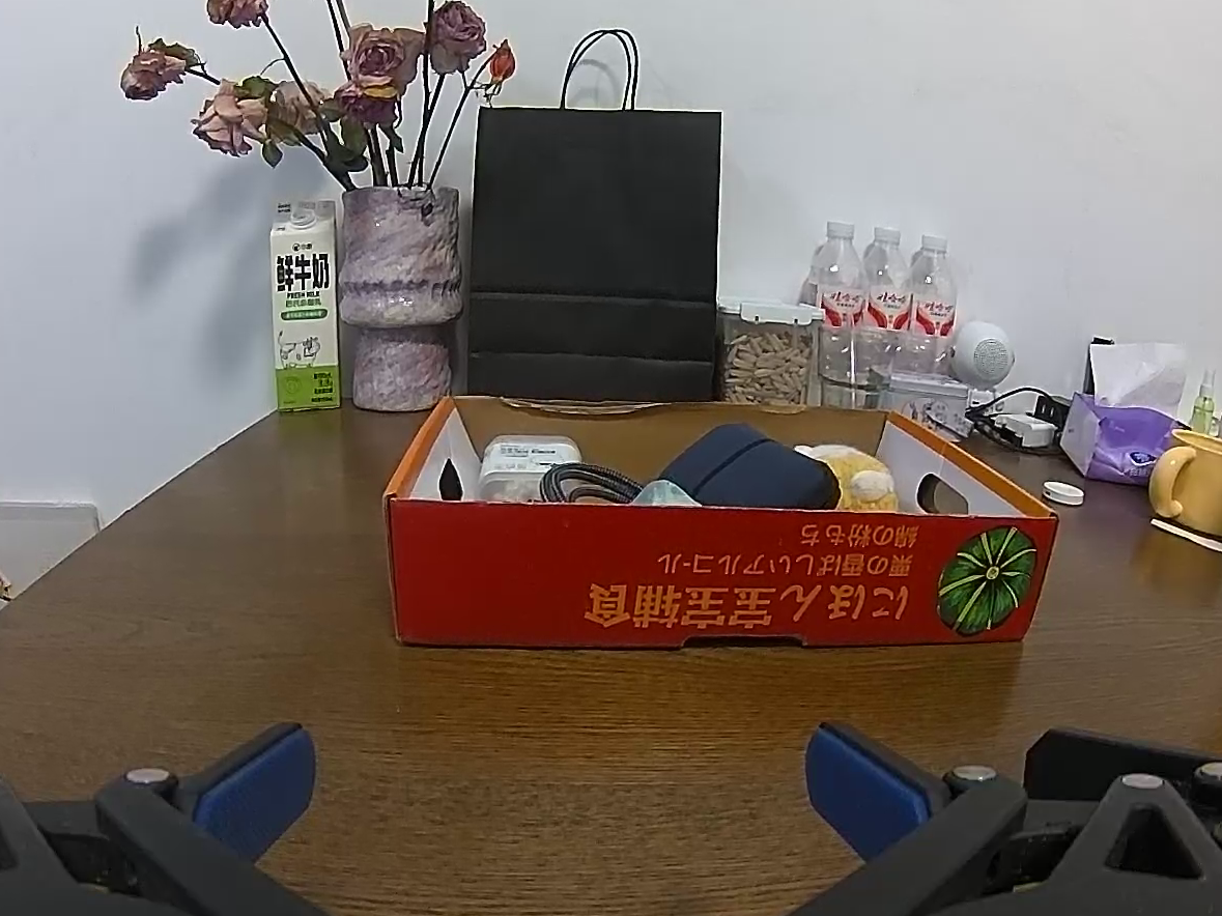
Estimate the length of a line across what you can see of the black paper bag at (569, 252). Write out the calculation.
Real size ≈ 25.1 cm
Opposite edges: (469, 252), (717, 254)
Size in the image = √((717 − 469)² + (254 − 252)²) = 248 px
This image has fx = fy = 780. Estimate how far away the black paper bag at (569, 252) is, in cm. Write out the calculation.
Distance from the camera = focal length × real size / size in the image = 780 × 25.1 / 248 = 78.9 cm
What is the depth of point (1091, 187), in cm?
77.2
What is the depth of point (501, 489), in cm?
46.2
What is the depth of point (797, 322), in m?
0.757
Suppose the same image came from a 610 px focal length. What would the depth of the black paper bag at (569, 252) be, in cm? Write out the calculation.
Distance from the camera = focal length × real size / size in the image = 610 × 25.1 / 248 = 61.7 cm
